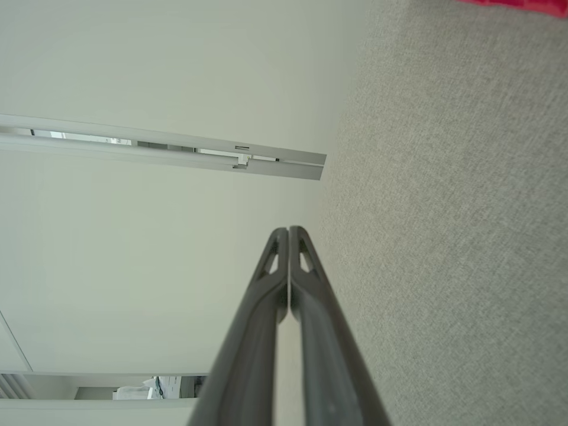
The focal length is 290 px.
Q: Which is more close to camera, pixel (187, 234) or pixel (439, 351)?
A: Pixel (439, 351)
Q: How far into the scene is pixel (231, 76), counting from the camera (cm)?
A: About 64.5 centimeters
Q: From where this photo was taken, how far away is pixel (79, 149) (cm)?
A: About 69.1 centimeters
Q: How far away from the viewer does pixel (5, 366) sit (cm)?
A: About 108.5 centimeters
Q: What distance separates pixel (540, 234) from the camera (cm)?
A: About 13.2 centimeters
Q: Pixel (540, 234) and pixel (187, 234): distance (cm)?
A: About 83.3 centimeters
Q: How far off is pixel (192, 109) from whoever took this picture (cm)?
A: About 67.5 centimeters
Q: What's the straight distance from pixel (231, 76) over to pixel (79, 149) (cm)?
A: About 41.3 centimeters
